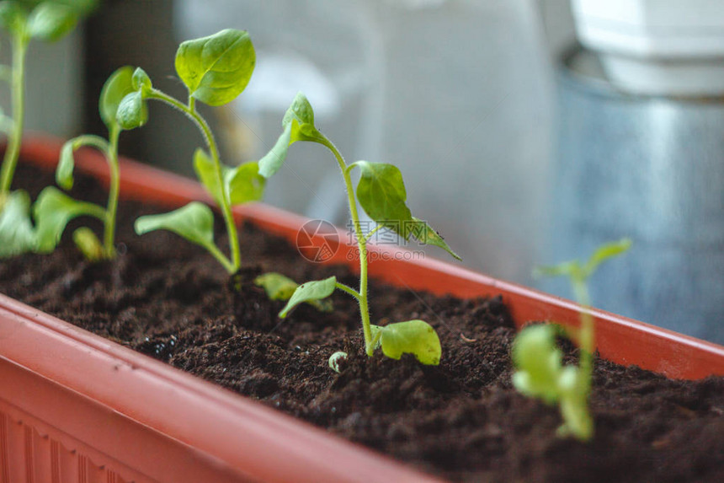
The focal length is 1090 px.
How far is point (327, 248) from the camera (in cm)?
54.3
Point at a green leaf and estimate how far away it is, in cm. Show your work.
Pixel: (290, 134)
Endpoints: (263, 176), (310, 104)
Size in pixels = √((310 - 263)² + (176 - 104)²) = 86 px
Physical size ≈ 3.1 cm
Distance = focal length · physical size / size in pixels = 1090 · 3.1 / 86 = 39.3 cm
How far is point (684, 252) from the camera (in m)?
0.564
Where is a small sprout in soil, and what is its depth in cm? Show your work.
Pixel: (383, 212)
Endpoints: (300, 93), (421, 362)
Size in pixels = √((421 - 300)² + (362 - 93)²) = 295 px
Physical size ≈ 10.5 cm
Distance = focal length · physical size / size in pixels = 1090 · 10.5 / 295 = 38.8 cm
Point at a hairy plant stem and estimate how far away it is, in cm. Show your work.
Pixel: (359, 245)
Endpoints: (326, 137), (373, 353)
Size in pixels = √((373 - 326)² + (353 - 137)²) = 221 px
Physical size ≈ 8.0 cm
Distance = focal length · physical size / size in pixels = 1090 · 8.0 / 221 = 39.5 cm
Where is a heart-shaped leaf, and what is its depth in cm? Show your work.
Pixel: (183, 223)
Endpoints: (135, 221), (213, 225)
Size in pixels = √((213 - 135)² + (225 - 221)²) = 78 px
Physical size ≈ 3.4 cm
Distance = focal length · physical size / size in pixels = 1090 · 3.4 / 78 = 47.5 cm
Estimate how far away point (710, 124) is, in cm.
54.2
